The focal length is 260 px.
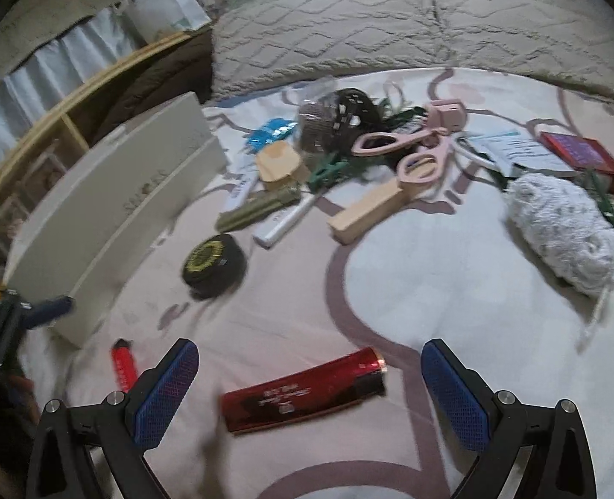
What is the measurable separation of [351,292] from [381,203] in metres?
0.062

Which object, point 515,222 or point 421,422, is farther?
point 515,222

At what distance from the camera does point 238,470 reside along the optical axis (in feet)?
0.290

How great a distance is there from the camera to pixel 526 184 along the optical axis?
0.102 metres

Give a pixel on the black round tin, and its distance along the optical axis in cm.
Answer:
(214, 266), 16.4 cm

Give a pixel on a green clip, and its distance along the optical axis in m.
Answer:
[326,172], 0.197 m

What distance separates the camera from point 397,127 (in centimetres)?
20.7

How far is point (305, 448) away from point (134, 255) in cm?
26.1

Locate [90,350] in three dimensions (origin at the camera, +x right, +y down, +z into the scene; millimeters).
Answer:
(-213, 94, 179)

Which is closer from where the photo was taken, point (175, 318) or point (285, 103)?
point (175, 318)

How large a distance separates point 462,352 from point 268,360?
9.4 cm

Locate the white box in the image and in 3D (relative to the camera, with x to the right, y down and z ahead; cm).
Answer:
(109, 210), at (-20.3, -4.3, 21.4)

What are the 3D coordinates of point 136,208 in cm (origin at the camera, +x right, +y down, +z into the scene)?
(-18.5, -4.8, 24.3)

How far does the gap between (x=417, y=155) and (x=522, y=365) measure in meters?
0.149

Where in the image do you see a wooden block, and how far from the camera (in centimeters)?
(369,213), 16.0 centimeters

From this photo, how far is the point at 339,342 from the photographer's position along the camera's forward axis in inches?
4.71

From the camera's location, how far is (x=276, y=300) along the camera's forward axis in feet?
0.496

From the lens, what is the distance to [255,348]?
0.133 m

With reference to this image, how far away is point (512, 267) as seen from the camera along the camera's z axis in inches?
4.23

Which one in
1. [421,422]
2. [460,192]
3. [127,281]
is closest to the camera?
[421,422]

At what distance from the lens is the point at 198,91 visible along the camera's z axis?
25.95 inches

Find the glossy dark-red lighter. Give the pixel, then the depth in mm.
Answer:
[304,393], 100 mm
